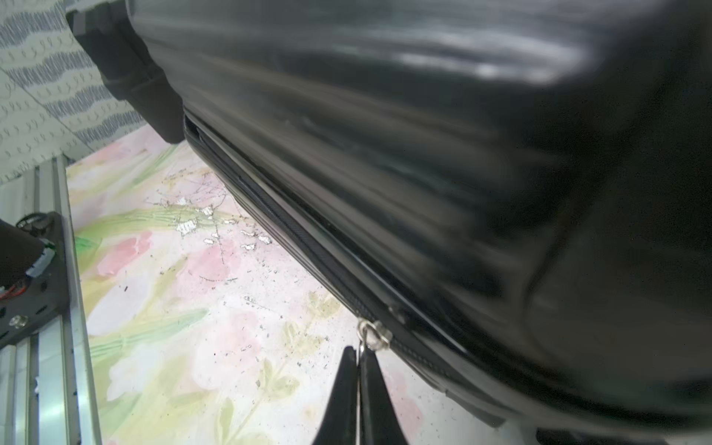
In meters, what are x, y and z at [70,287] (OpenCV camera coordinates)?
(-0.336, 0.075, 0.297)

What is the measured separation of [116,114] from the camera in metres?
0.532

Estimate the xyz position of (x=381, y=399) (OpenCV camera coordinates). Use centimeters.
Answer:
(0.7, 4.2, 6.3)

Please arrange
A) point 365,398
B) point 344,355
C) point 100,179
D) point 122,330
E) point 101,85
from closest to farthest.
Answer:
point 365,398, point 344,355, point 122,330, point 100,179, point 101,85

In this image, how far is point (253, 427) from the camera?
0.619ft

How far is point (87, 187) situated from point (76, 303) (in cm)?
24.0

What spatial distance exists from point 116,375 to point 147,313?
0.171ft

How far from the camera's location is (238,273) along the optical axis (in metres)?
0.270

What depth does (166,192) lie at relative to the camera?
0.376 m

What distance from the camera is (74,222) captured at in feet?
1.213

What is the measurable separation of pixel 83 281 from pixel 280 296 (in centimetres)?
25.8

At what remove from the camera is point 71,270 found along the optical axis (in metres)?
0.312

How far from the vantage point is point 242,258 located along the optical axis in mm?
282

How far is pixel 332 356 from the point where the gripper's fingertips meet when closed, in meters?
0.126

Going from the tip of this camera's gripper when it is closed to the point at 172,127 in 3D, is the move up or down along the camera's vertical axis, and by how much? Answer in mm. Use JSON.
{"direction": "up", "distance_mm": 202}

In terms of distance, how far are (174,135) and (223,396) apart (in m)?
0.423

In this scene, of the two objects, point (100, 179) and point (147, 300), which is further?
point (100, 179)

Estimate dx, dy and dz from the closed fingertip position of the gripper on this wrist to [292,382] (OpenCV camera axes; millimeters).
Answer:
(-49, 72, 107)

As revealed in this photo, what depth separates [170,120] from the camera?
42.7 centimetres

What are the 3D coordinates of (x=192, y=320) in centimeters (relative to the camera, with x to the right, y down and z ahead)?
(-15.8, 9.3, 24.7)

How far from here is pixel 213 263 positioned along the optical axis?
0.284 metres

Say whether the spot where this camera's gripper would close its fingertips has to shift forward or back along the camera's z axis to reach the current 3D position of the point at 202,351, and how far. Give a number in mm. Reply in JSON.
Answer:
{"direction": "forward", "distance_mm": 133}

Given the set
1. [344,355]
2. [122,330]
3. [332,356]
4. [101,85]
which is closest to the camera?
[344,355]

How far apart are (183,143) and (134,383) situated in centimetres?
37.0

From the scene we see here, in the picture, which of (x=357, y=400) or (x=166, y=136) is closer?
(x=357, y=400)

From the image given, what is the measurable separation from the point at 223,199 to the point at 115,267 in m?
0.144

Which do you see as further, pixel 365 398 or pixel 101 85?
pixel 101 85
